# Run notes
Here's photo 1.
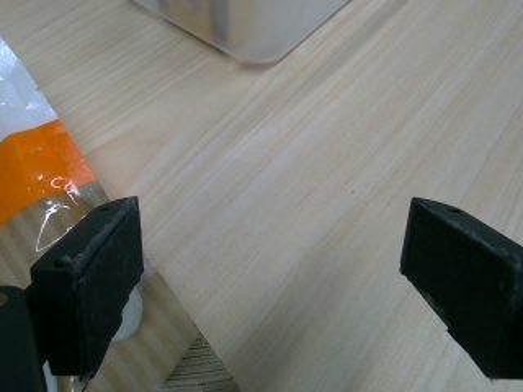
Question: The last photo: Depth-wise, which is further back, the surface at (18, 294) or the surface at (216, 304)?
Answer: surface at (216, 304)

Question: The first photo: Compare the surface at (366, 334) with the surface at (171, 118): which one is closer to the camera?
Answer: surface at (366, 334)

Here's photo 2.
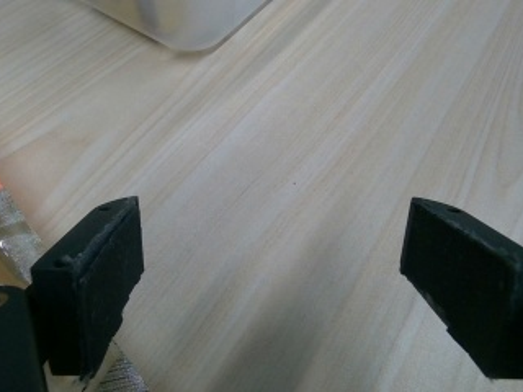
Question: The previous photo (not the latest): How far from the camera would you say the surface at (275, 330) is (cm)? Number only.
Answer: 13.8

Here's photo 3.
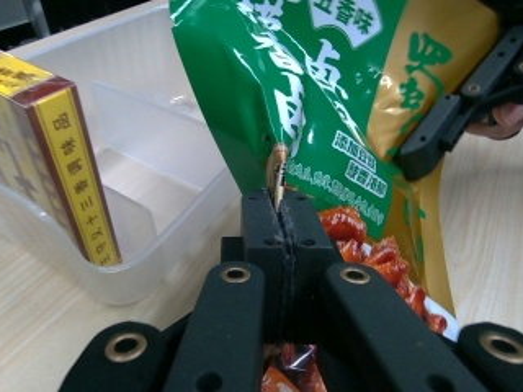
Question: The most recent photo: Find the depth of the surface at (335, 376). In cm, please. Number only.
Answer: 7.1

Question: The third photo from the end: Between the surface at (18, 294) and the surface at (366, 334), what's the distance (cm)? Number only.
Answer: 12.1

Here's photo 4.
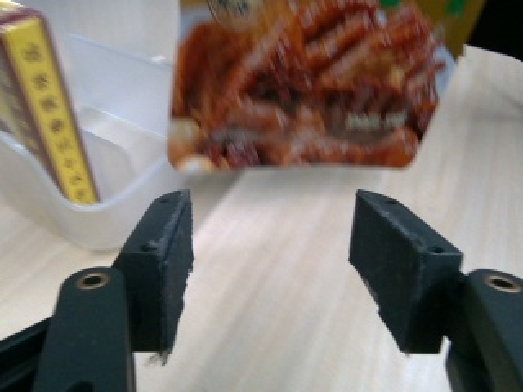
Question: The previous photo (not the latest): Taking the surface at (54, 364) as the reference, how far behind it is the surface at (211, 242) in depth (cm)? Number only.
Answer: 6.7

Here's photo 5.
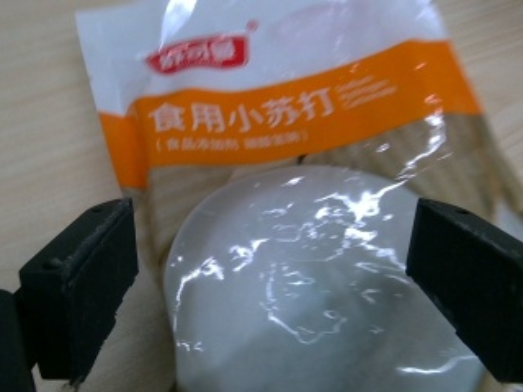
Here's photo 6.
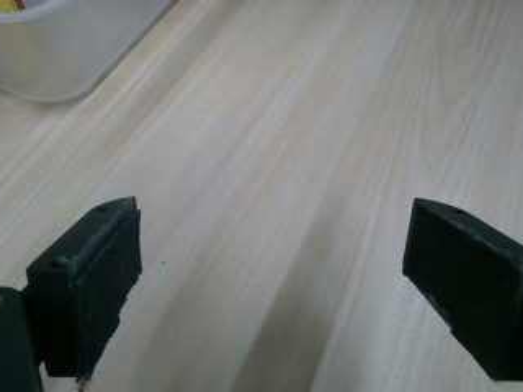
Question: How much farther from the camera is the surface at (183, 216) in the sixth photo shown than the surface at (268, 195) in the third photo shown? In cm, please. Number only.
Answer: 3.2

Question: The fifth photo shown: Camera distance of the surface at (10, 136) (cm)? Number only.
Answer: 14.2

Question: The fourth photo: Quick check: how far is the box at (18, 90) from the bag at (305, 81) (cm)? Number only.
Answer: 12.8

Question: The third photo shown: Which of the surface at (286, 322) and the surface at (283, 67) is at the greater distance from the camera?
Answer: surface at (283, 67)

